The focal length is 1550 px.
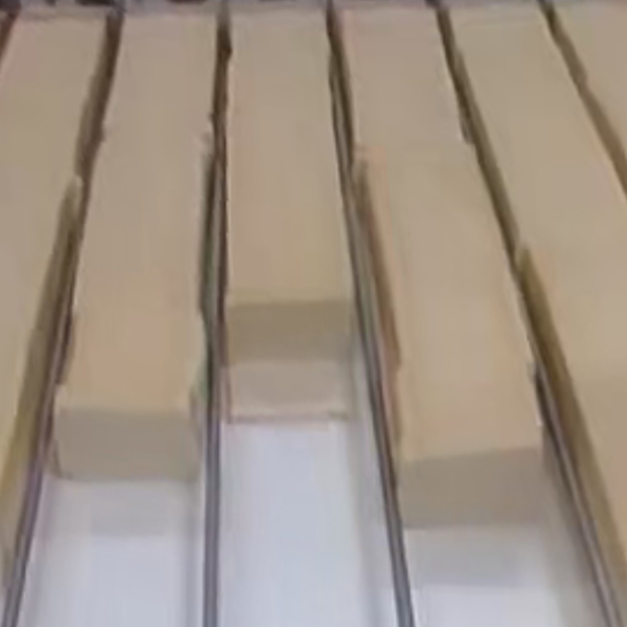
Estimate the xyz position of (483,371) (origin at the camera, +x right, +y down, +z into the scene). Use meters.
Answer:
(0.095, 0.033, 0.877)

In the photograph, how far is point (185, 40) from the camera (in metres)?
1.255

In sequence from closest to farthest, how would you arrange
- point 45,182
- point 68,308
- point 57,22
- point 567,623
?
point 567,623
point 68,308
point 45,182
point 57,22

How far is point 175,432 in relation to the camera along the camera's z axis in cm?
85.4

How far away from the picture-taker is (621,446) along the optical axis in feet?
2.773

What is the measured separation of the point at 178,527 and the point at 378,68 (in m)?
0.473

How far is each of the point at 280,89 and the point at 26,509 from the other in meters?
0.469

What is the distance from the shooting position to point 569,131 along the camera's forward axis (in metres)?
1.100

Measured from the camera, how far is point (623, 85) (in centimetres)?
116.9

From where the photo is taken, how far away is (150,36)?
124.6 cm

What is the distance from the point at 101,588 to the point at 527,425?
0.252 m

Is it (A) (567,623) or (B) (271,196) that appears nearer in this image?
(A) (567,623)

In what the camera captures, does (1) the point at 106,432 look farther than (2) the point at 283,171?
No

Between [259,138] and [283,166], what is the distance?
0.106ft

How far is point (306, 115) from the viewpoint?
3.811 ft

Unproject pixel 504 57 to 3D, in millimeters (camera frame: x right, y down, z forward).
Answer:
(143, -192, 1197)

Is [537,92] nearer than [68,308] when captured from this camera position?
No

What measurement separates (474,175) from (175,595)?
38.0cm

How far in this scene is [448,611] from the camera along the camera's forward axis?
0.805 meters

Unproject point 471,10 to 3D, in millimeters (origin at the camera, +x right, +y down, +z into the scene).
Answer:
(130, -249, 1317)

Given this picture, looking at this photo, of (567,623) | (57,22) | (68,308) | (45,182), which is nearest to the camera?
(567,623)

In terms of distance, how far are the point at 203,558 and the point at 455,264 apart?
26.0 cm

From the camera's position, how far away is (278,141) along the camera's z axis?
1177 mm
